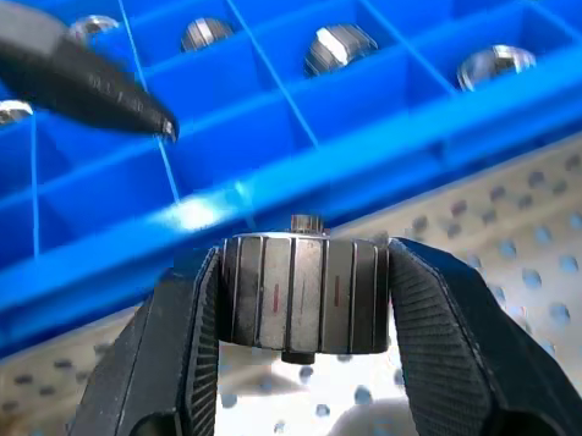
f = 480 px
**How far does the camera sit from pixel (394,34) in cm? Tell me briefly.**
About 22.3cm.

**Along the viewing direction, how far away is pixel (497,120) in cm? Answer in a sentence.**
It's 18.7cm away.

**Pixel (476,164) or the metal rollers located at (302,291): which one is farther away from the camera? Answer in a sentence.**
I'd go with pixel (476,164).

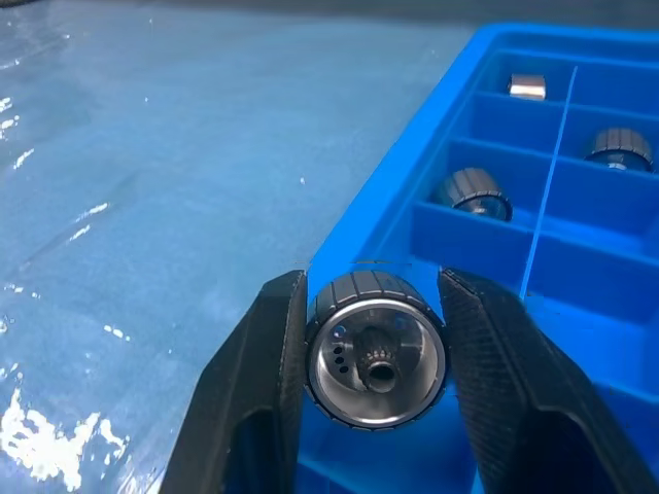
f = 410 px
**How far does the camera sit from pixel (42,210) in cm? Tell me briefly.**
About 27.8cm.

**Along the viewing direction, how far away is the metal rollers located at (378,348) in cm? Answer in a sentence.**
It's 8.8cm away.

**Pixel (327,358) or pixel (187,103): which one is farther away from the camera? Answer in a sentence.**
I'd go with pixel (187,103).

